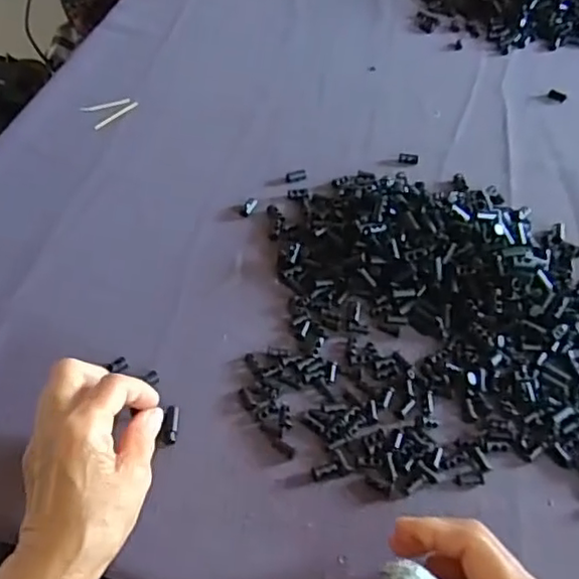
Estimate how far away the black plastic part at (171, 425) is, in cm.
41.7
